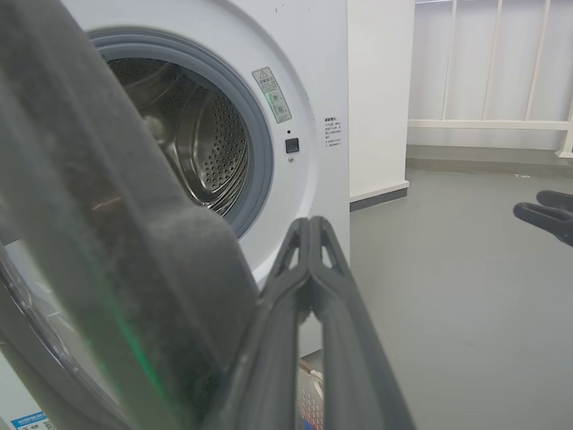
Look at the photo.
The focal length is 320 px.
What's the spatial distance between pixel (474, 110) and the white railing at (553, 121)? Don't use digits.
Thirty-three centimetres.

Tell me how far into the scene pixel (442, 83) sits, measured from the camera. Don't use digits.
One hundred forty-eight centimetres.

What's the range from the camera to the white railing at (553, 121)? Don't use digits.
One hundred twenty-eight centimetres.

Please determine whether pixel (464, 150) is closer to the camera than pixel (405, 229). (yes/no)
No.

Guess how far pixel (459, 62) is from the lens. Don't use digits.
One hundred thirty-nine centimetres.

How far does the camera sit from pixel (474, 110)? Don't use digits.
One hundred forty-six centimetres.

